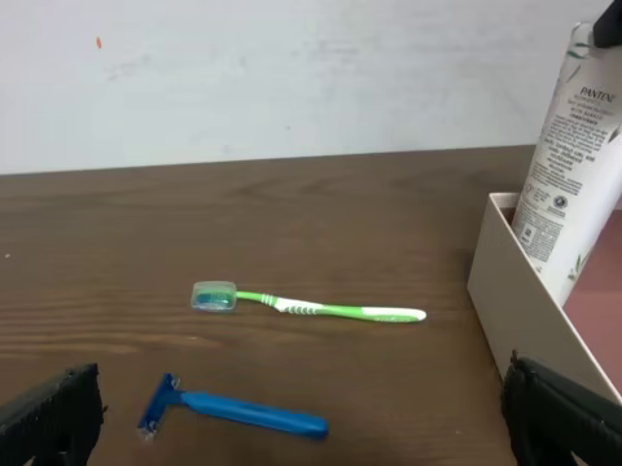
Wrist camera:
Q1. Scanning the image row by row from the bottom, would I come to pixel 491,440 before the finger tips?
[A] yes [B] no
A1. A

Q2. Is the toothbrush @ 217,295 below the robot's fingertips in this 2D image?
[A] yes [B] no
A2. B

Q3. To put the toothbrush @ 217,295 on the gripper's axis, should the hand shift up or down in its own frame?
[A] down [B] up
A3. A

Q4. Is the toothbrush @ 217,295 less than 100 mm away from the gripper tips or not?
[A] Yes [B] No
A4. B

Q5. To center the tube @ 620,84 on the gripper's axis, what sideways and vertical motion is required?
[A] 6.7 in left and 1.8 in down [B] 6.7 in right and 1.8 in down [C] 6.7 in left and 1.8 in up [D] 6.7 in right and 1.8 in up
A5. D

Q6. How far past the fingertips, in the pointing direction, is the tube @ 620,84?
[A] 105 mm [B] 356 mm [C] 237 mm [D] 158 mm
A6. D

